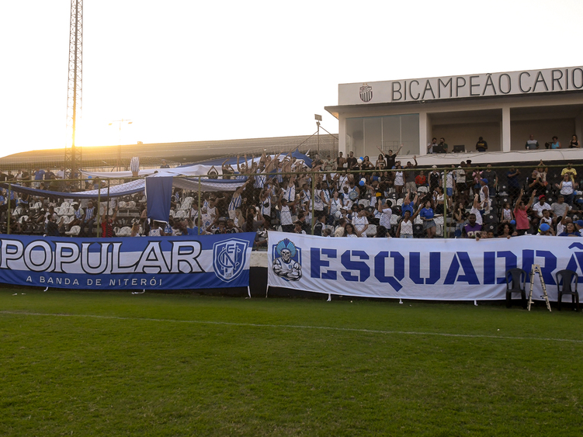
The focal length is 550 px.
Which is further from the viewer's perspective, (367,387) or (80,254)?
(80,254)

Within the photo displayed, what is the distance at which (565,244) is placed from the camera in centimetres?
1120

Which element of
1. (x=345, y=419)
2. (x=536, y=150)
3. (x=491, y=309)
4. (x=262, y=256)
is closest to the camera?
(x=345, y=419)

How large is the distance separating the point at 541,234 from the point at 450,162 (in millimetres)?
13475

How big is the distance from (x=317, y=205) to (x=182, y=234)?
3716 millimetres

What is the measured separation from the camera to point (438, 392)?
17.7 ft

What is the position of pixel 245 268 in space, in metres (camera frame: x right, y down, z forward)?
(-1.12, 1.25, 13.74)

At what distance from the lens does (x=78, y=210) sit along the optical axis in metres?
16.2

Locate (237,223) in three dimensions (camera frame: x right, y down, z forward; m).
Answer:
(-1.40, 0.12, 14.52)

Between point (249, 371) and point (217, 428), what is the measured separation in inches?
60.0

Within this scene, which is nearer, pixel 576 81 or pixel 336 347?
pixel 336 347

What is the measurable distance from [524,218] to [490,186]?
4.26 meters

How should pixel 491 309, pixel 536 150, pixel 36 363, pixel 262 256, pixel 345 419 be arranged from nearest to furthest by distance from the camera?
1. pixel 345 419
2. pixel 36 363
3. pixel 491 309
4. pixel 262 256
5. pixel 536 150

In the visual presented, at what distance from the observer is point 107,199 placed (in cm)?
1578

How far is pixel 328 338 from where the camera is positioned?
7759 millimetres

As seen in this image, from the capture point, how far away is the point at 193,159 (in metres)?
48.4

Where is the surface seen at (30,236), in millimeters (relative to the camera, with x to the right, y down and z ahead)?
(-7153, 491, 15734)

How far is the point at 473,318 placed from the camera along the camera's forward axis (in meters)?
9.66

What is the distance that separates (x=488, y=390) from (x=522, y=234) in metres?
7.65

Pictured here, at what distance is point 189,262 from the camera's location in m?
14.2

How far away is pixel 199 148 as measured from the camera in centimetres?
5441

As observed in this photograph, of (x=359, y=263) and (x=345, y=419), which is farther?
(x=359, y=263)

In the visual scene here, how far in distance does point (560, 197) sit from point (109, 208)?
1192cm
